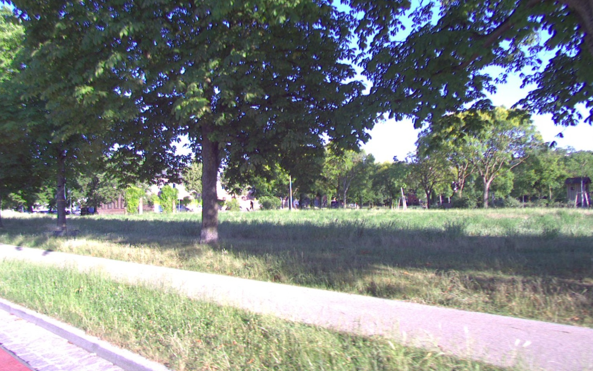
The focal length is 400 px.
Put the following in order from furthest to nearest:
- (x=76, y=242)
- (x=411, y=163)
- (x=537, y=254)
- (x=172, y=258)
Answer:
(x=411, y=163) > (x=76, y=242) > (x=172, y=258) > (x=537, y=254)

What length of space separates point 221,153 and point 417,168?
39520 millimetres

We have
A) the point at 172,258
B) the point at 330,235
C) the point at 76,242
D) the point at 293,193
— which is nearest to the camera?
the point at 172,258

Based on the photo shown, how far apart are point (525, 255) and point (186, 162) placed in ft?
37.2

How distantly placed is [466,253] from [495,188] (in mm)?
49706

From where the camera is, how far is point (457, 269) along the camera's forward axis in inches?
282

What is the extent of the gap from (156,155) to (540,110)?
12.8m

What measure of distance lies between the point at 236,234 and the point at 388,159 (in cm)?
3937

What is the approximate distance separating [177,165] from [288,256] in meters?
7.84

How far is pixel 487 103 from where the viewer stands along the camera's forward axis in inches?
465

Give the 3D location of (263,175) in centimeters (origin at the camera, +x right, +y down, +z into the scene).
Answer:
(-122, -35, 1481)

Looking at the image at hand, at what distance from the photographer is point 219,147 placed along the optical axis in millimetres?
10491

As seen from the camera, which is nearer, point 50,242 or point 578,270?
point 578,270

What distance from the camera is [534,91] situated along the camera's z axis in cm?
1267

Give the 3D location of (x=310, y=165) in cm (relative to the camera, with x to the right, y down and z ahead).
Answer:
(38, -53, 1141)

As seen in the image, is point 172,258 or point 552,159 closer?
point 172,258

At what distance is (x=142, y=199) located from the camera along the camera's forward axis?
61402 millimetres

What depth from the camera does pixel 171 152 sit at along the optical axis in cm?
1498

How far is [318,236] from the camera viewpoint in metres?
14.2

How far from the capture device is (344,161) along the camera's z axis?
48.9ft

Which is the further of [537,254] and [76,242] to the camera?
[76,242]

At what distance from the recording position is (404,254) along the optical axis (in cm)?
883

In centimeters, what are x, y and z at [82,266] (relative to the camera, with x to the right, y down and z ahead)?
(-558, 205, 1015)
